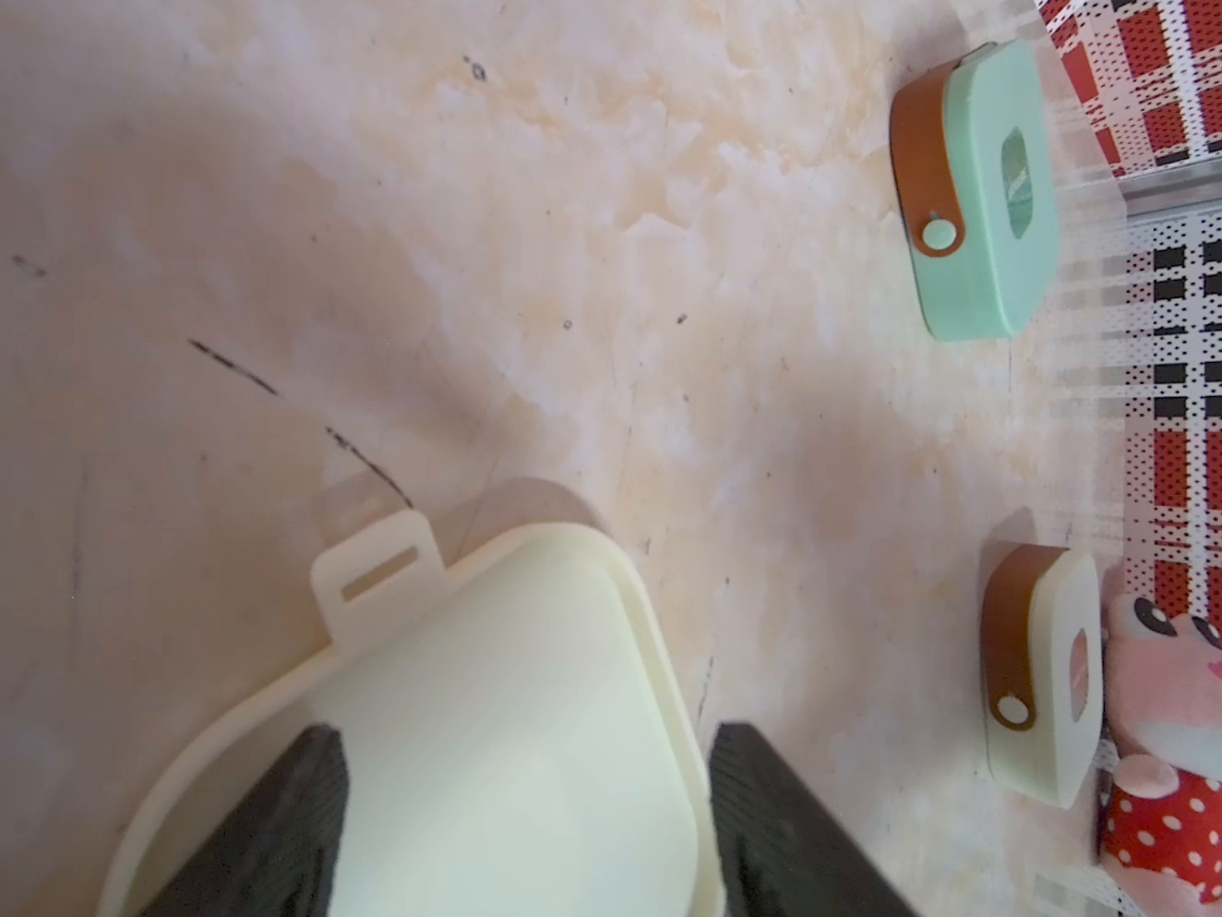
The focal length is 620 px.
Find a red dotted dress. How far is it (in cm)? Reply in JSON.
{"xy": [1171, 834], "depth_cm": 42.0}
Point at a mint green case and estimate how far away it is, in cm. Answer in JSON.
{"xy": [980, 287], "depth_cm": 24.5}
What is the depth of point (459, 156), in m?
0.120
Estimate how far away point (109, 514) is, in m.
0.084
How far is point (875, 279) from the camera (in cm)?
23.6
